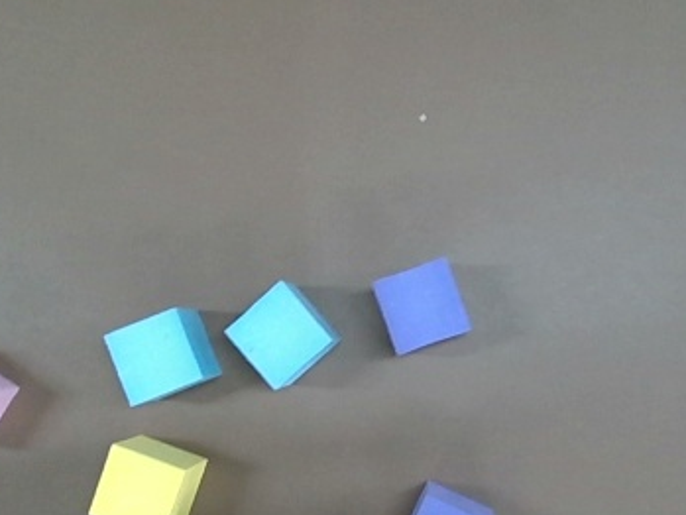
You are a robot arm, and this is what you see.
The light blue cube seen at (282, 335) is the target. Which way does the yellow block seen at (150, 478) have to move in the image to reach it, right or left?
Right.
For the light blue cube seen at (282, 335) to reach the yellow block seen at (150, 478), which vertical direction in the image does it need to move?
Down.
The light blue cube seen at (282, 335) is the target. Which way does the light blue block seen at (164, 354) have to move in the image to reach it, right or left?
Right.
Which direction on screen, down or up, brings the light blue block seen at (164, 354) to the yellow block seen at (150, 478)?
Down.
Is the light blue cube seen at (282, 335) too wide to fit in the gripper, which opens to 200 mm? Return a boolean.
False
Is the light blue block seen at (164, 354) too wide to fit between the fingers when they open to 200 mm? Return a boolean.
False
